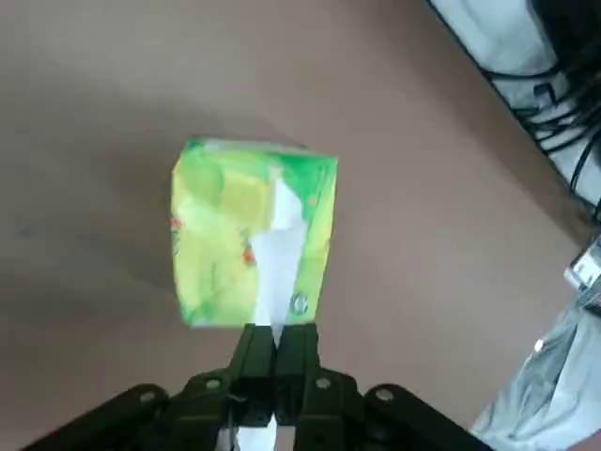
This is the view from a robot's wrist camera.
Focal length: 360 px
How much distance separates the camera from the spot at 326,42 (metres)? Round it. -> The camera is 0.28 metres from the spot at 326,42.
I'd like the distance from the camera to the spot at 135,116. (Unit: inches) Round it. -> I'd estimate 10 inches.
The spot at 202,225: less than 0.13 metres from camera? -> no
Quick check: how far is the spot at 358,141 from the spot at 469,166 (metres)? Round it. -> 0.13 metres
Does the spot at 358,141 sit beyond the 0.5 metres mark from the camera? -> no
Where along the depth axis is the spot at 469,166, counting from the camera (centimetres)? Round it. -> Roughly 36 centimetres from the viewpoint.
